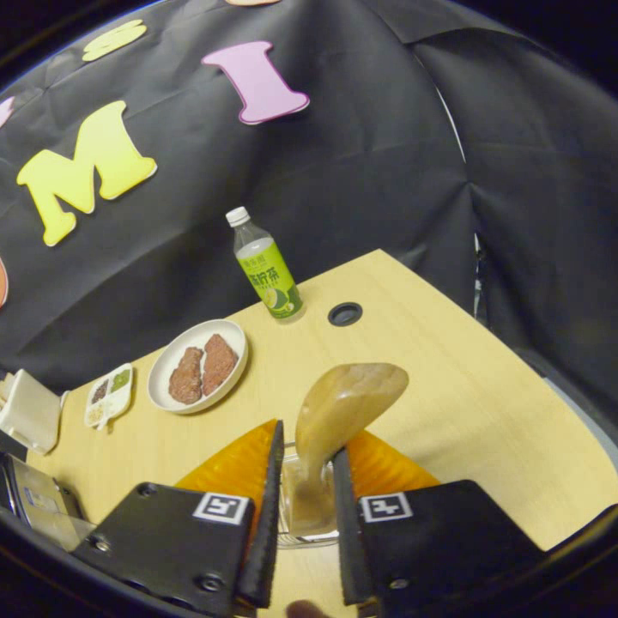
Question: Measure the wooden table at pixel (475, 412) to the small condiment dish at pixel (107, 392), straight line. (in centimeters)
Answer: 63.6 cm

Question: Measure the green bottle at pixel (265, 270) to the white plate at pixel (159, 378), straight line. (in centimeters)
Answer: 28.7 cm

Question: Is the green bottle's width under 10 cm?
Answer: yep

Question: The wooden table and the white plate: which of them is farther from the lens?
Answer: the white plate

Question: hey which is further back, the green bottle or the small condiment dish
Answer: the small condiment dish

